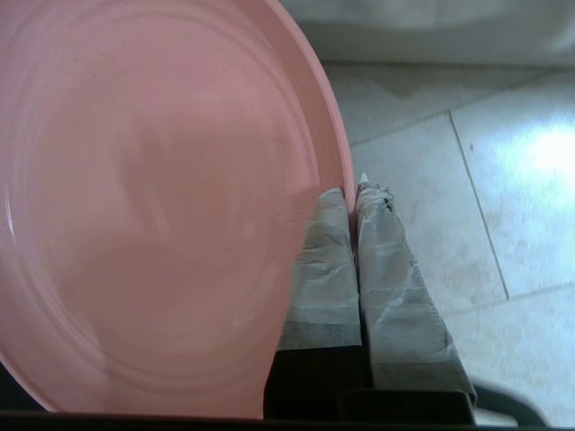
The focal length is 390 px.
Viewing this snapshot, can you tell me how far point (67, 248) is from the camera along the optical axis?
0.647 ft

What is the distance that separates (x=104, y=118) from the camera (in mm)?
186

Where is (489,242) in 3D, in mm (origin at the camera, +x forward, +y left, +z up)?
(605, -331, -45)

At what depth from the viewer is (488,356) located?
0.628 metres

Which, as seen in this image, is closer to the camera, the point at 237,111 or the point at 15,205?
the point at 237,111

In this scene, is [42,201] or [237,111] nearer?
[237,111]

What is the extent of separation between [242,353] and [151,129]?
109 mm

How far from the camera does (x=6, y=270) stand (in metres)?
0.192

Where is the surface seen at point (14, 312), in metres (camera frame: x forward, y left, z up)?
(0.189, 0.125, -0.045)

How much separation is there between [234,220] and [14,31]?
120mm

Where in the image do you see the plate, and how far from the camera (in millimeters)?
(133,203), 192 millimeters

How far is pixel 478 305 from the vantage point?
2.046 feet

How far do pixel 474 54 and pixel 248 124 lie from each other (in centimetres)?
47.0

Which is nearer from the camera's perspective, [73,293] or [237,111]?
[237,111]

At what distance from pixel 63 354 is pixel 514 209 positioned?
2.029 ft

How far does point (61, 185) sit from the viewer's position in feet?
0.641

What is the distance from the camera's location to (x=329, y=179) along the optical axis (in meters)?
0.141

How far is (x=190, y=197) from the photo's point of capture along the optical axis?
0.598ft
